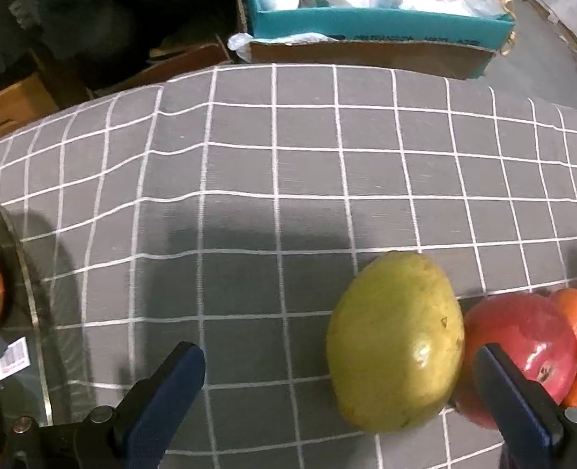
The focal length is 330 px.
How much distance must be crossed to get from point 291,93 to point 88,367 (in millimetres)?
206

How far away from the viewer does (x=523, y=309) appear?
0.12 m

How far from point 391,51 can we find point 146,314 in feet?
1.26

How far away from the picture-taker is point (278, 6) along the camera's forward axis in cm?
34.9

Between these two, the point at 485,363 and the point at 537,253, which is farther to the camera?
the point at 537,253

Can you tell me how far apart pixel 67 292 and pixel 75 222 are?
4.6cm

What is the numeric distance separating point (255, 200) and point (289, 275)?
1.75 inches

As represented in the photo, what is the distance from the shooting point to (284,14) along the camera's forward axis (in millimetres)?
291

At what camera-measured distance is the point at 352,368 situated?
0.11m

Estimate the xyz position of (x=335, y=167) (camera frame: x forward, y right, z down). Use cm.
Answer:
(19.3, 2.8, -4.0)

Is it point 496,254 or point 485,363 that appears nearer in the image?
point 485,363

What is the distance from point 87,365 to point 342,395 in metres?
0.14

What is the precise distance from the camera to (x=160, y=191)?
0.572ft

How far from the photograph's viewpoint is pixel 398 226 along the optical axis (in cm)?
18.5

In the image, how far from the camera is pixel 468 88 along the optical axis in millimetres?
201

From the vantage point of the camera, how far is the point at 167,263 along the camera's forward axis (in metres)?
0.16

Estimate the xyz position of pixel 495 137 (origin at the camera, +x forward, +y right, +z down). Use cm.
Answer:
(20.2, 15.1, -7.5)

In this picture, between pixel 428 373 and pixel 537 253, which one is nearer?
pixel 428 373

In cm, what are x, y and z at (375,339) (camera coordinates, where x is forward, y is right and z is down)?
(10.8, 3.0, 3.7)

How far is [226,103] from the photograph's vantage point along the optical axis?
0.20m

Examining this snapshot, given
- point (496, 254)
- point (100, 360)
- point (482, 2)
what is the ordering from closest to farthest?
point (100, 360)
point (496, 254)
point (482, 2)

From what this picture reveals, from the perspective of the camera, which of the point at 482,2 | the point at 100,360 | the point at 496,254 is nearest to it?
the point at 100,360

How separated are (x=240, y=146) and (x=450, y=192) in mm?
135
